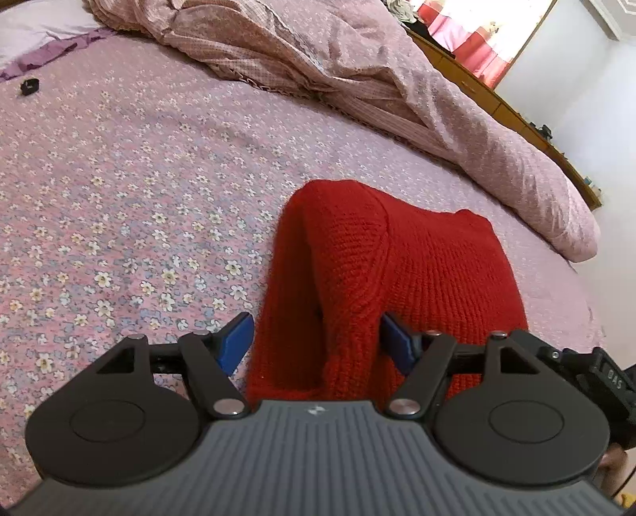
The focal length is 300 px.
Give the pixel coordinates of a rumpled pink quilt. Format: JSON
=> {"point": [358, 72]}
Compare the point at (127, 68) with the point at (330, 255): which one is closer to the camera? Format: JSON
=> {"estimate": "point at (330, 255)"}
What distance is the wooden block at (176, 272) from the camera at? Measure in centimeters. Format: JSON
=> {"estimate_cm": null}
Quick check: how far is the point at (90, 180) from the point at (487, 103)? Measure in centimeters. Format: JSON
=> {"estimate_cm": 255.6}
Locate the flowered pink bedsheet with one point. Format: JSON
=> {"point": [119, 199]}
